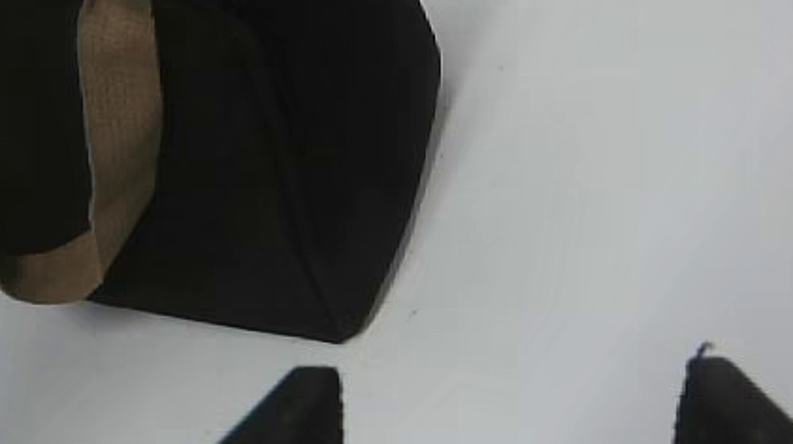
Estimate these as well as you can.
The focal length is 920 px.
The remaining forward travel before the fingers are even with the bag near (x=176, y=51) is 8 in.
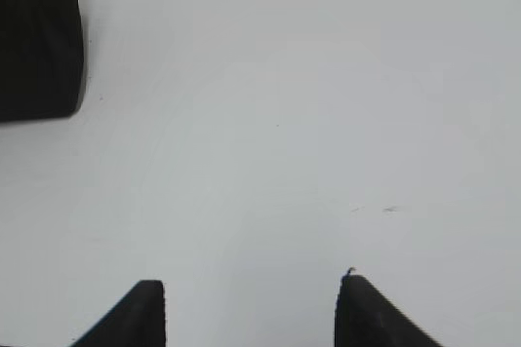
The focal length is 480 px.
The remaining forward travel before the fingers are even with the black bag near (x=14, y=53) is 12 in.
